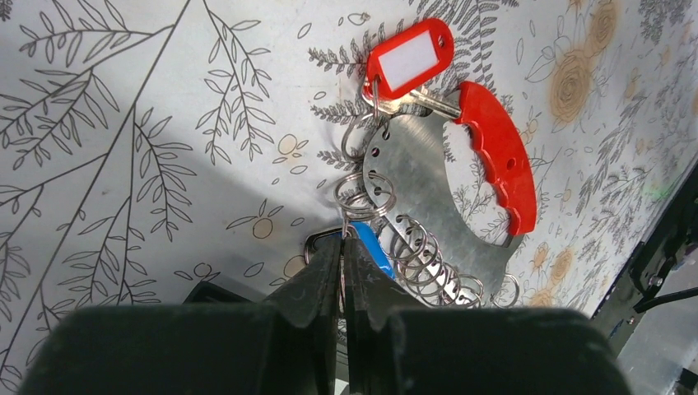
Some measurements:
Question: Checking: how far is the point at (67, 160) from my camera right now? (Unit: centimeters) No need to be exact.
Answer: It's roughly 10 cm from the lens.

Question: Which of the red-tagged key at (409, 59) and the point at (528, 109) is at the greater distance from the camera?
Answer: Probably the point at (528, 109).

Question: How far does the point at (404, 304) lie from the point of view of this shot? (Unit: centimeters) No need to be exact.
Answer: 8 cm or so.

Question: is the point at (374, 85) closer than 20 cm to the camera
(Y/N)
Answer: Y

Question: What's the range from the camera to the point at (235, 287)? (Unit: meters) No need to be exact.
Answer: The depth is 0.14 m.

